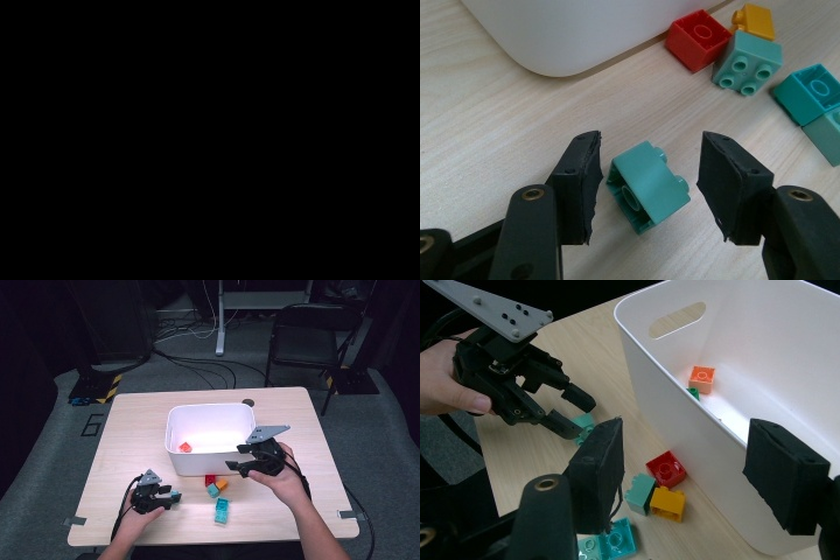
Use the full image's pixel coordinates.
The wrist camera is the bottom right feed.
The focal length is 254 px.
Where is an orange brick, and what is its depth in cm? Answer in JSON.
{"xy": [701, 379], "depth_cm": 34.5}
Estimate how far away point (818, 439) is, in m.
0.30
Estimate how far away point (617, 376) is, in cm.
39.5
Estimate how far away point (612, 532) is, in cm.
24.7
